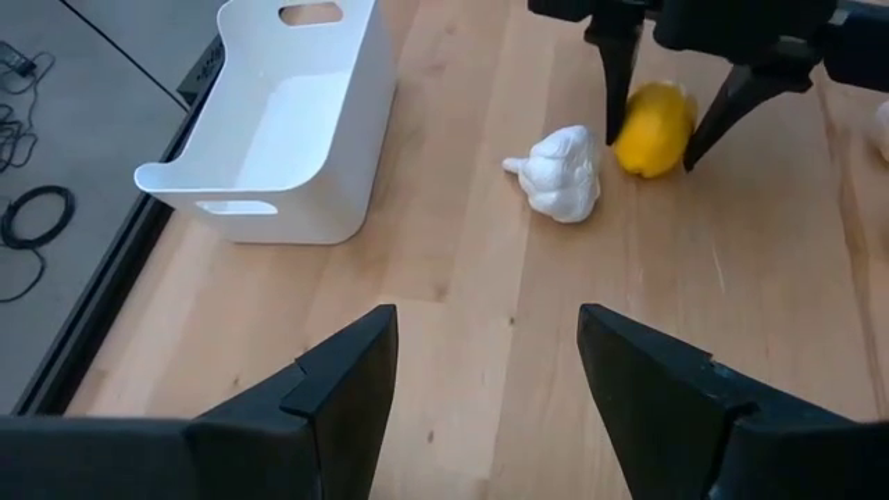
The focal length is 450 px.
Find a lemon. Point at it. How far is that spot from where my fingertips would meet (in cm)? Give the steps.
Where the fingertips would meet: pixel (490, 333), depth ≈ 11.0 cm
Lemon: pixel (661, 109), depth ≈ 28.2 cm
Forward = object depth - fingertip depth = 28.2 - 11.0 = 17.2 cm
Right of the fingertips ≈ 12.4 cm
Down from the fingertips ≈ -11.1 cm
Straight-line distance = √(forward² + right² + down²) = √(17.2² + 12.4² + (-11.1)²) = 23.9 cm
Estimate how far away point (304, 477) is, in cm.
5.7
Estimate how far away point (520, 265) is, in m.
0.298
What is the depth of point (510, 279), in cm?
29.5
